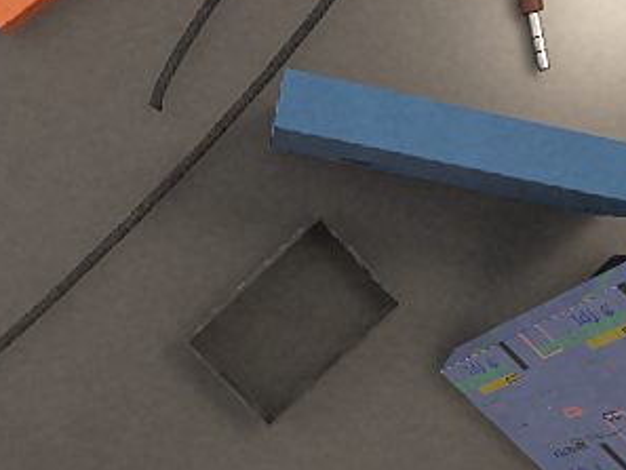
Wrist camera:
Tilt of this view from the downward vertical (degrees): 4
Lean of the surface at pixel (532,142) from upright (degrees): 90
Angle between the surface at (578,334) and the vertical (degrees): 36
